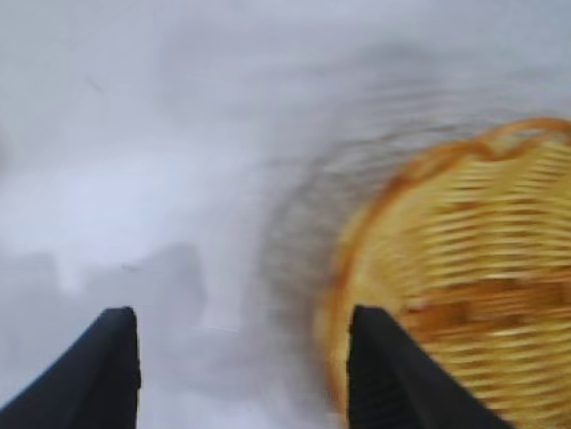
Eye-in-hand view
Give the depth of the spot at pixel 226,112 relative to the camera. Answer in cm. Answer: That's 22.2 cm.
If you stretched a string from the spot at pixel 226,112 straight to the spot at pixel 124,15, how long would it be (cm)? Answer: Around 4.4 cm.
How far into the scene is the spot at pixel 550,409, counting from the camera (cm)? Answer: Roughly 24.0 cm from the viewpoint.
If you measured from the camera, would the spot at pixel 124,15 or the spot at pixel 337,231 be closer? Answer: The spot at pixel 124,15 is nearer.
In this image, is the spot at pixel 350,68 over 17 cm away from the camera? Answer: Yes.
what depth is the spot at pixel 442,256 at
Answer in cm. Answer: Estimated at 22.6 cm.
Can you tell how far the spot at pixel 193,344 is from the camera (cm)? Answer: I'd estimate 21.9 cm.
